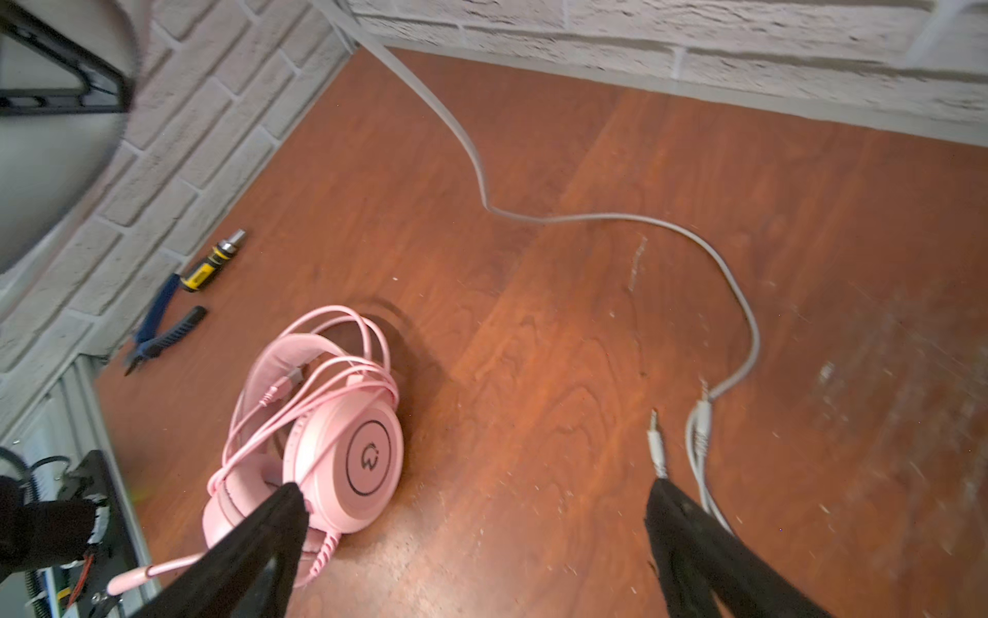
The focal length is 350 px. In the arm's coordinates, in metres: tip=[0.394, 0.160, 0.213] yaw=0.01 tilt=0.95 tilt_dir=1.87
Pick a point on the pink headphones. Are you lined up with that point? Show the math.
Pink headphones: pixel (342, 428)
Spot straight below the gripper: (567, 480)
Offset right in the image ≈ -0.145 m
Offset up in the image ≈ 0.033 m
Image right, in the arm's axes = (cos(yaw), sin(yaw)) = (cos(0.01), sin(0.01)) = (1.000, 0.010)
Image up, in the arm's axes = (-sin(yaw), cos(yaw)) = (-0.010, 1.000)
Move = offset right × image right + offset up × image up = -0.145 × (1.000, 0.010) + 0.033 × (-0.010, 1.000) = (-0.145, 0.032) m
Goal = tip + move = (0.394, 0.160) + (-0.145, 0.032) = (0.249, 0.192) m
Distance to move = √((-0.145)² + 0.032²) = 0.148 m
Lined up (within 0.02 m)? 0.148 ≥ 0.02, so no
